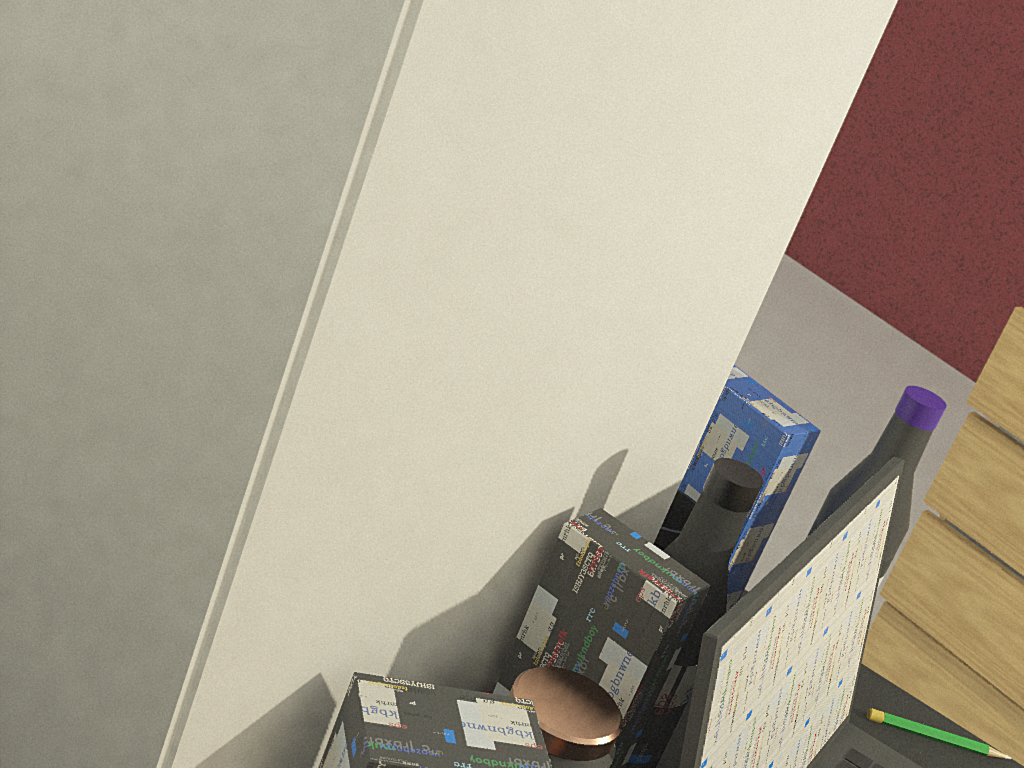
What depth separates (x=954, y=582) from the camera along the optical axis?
2.193 meters

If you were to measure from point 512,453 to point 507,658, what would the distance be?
0.172 meters

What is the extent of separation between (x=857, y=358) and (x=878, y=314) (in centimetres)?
30.4

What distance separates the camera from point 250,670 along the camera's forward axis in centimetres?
80.4

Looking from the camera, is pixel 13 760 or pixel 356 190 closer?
pixel 356 190

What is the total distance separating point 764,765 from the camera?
1.065 m

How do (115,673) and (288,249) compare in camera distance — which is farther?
(115,673)

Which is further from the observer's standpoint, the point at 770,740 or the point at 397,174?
the point at 770,740

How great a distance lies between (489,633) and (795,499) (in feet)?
7.163

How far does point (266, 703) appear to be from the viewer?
32.87 inches

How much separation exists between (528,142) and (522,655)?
37.3 cm

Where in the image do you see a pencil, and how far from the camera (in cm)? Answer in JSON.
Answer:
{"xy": [933, 733], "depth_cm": 128.2}

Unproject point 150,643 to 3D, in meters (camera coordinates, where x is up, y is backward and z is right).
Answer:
(-0.112, -0.775, -0.156)

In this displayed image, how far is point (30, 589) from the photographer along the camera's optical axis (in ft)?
2.665

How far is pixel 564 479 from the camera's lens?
3.239 ft

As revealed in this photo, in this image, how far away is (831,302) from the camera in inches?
160.60

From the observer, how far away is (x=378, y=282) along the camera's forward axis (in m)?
0.715

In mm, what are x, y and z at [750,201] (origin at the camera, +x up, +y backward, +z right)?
(101, -992, 132)
